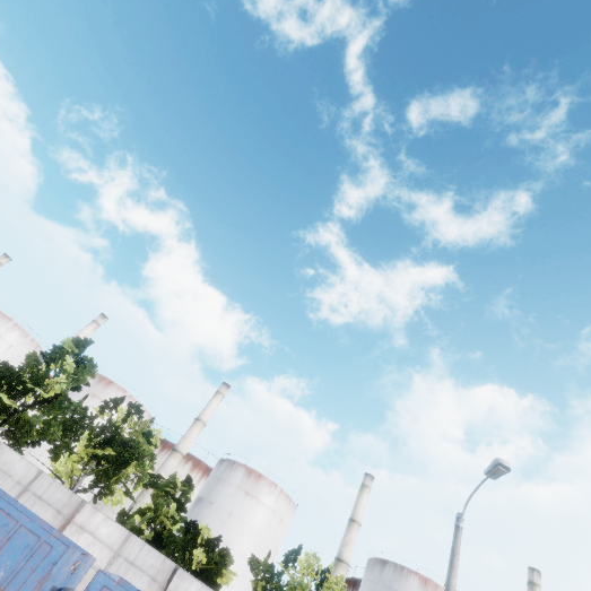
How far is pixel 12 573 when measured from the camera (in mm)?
11871

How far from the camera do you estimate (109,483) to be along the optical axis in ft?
74.5

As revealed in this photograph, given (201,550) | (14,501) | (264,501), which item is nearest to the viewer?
(14,501)

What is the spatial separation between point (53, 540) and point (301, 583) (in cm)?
1269

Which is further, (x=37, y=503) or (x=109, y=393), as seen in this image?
(x=109, y=393)

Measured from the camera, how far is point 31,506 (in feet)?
60.8

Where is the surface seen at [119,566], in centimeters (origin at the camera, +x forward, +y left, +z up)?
(1787, 845, -1296)

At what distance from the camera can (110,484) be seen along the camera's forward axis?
22.6 m

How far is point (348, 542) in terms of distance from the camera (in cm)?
4764

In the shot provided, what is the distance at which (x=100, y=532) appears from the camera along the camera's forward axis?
60.7 feet

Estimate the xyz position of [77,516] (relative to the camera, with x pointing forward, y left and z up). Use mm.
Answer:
(18722, 10990, -11124)

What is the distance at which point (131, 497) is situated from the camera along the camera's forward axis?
22937mm

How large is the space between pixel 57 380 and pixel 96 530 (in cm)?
1062

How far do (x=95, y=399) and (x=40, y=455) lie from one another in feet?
27.7

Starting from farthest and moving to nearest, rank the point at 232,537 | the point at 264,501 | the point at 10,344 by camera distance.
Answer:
the point at 10,344 → the point at 264,501 → the point at 232,537

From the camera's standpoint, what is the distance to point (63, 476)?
21.8 metres

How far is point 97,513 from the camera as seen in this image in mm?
18965

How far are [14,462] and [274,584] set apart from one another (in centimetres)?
1603

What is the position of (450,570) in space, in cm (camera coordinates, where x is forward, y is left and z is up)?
(1181, -494, -873)

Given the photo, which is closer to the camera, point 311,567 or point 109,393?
point 311,567

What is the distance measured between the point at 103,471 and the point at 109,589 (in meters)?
12.7

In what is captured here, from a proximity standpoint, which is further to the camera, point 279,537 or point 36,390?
point 279,537

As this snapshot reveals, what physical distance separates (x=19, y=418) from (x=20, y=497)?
7.52m
